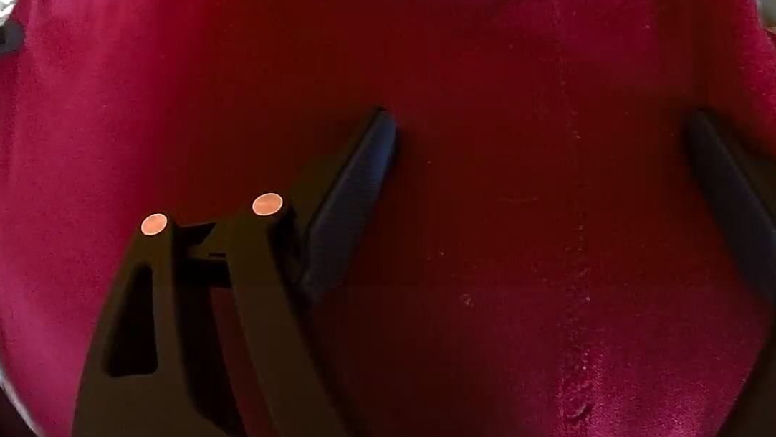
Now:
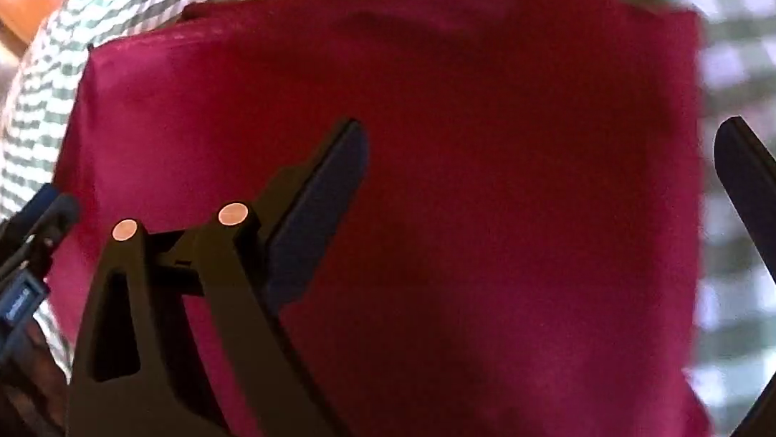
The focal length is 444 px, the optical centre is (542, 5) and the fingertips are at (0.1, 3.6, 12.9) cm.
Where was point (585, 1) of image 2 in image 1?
[725, 5]
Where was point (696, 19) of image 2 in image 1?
out of view
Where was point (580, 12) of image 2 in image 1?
[725, 16]
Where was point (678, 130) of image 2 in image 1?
out of view
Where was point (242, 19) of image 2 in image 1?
out of view
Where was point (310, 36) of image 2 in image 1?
out of view
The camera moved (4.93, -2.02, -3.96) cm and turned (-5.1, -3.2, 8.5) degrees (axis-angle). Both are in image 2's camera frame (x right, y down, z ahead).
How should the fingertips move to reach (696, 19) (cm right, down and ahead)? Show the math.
In image 1: out of view, so can't triangulate
Depth by eye ≈ 16.3 cm
Right of the camera ≈ 5.9 cm
Down from the camera ≈ 0.5 cm
Offset = (right, down, depth) - fingertips = (5.9, 0.5, 16.3) - (0.1, 3.6, 12.9) = (5.8, -3.1, 3.4) cm
Between the fingers? no
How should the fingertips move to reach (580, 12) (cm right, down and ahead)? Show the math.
In image 1: (725, 16)
Lens distortion: small
Corrected for the turn = (725, 16) rotated by (5.1, 3.2, -8.5) degrees = (752, -54)
Shift in x = 752 - 580 = 172 px
Pixels from centre = 752 - 542 = 210 px
Depth = (focal length × move right - pixels from centre × move ahead) / shift = (444 × 4.93 - 210 × (-3.96)) / 172 = (2188.92 - (-831.6)) / 172 = 3020.52 / 172 = 17.6 cm
Right of the camera = (x - centre x) × depth / focal length = (580 - 542) × 17.6 / 444 = 1.5 cm
Down from the camera = (y - centre y) × depth / focal length = (12 - 5) × 17.6 / 444 = 0.3 cm
Offset = (right, down, depth) - fingertips = (1.5, 0.3, 17.6) - (0.1, 3.6, 12.9) = (1.4, -3.3, 4.7) cm
Between the fingers? no
